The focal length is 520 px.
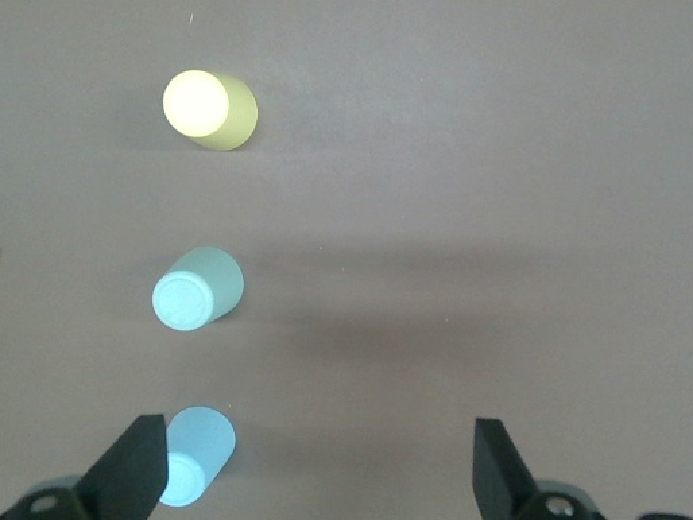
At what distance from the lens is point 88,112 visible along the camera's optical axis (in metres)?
0.53

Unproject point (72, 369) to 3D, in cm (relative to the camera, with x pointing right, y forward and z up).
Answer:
(-30.0, 58.1, -12.0)

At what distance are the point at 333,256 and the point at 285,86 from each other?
0.18 m

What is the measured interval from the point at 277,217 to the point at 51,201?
0.774ft

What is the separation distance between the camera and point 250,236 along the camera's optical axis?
21.58 inches

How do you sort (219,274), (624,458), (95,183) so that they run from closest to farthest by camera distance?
1. (219,274)
2. (95,183)
3. (624,458)

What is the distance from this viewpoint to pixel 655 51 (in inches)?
19.77

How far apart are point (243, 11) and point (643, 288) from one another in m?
0.50

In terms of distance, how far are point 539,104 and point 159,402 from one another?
514 mm

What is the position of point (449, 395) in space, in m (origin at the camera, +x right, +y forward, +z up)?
(0.113, 0.574, -0.148)

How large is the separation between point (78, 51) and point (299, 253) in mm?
300

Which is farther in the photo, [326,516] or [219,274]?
[326,516]

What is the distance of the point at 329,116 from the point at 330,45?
0.07 m

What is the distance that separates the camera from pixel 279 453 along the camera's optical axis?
23.31 inches

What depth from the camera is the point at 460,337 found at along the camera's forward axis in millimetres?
561

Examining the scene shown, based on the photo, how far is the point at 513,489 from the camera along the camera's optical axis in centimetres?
11.5

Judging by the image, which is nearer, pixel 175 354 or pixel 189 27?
pixel 189 27

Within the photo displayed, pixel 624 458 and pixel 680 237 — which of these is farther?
pixel 624 458

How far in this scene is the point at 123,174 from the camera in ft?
1.77

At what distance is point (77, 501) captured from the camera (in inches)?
4.57

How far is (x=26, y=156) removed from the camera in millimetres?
539

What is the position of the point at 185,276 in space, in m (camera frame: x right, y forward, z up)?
(-0.143, 0.468, -0.015)

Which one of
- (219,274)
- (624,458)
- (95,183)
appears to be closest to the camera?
(219,274)
